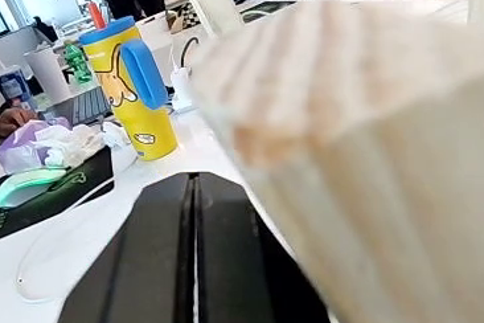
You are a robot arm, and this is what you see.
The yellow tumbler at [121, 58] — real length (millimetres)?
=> 201 millimetres
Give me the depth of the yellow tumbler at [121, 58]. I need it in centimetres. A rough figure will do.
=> 55 centimetres
